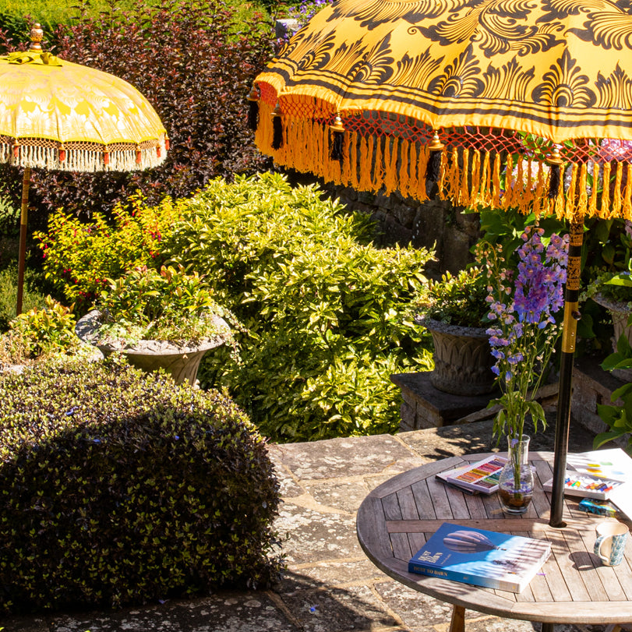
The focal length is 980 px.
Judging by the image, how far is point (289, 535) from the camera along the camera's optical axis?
4.56m

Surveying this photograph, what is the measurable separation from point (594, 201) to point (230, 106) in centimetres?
765

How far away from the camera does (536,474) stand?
11.3 feet

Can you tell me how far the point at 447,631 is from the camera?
12.6ft

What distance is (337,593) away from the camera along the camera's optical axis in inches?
162

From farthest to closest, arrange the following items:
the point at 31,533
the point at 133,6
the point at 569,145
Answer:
the point at 133,6
the point at 31,533
the point at 569,145

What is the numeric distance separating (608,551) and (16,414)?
2412 millimetres

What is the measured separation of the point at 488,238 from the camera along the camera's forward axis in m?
6.27

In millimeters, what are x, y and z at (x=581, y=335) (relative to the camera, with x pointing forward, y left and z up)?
(5911, -1604, -116)

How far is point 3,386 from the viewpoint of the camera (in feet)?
14.4

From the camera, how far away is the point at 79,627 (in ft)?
12.5

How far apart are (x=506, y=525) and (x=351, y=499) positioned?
1.95 metres

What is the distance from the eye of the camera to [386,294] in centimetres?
733

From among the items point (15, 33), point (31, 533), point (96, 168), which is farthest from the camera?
point (15, 33)

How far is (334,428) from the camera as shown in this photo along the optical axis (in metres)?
7.05

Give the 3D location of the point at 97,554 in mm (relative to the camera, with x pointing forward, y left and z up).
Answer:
(3871, 850, -927)

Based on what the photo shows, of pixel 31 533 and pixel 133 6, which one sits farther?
pixel 133 6

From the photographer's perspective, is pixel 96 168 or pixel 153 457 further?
pixel 96 168

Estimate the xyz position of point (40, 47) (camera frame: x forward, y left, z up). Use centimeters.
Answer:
(633, 181, 176)

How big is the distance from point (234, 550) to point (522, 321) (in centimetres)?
169

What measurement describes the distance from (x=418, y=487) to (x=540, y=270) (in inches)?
34.9

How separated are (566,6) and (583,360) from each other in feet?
13.1

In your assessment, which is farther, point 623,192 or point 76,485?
point 76,485
